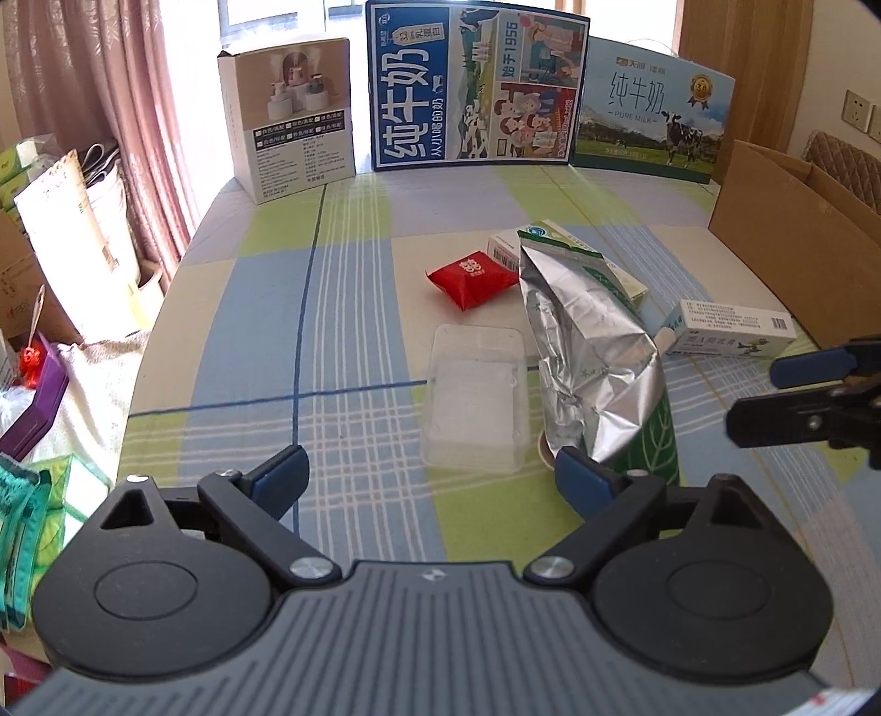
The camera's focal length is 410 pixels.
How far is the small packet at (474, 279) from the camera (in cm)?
31.0
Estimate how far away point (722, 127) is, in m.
0.462
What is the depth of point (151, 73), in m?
0.843
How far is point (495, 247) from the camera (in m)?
0.331
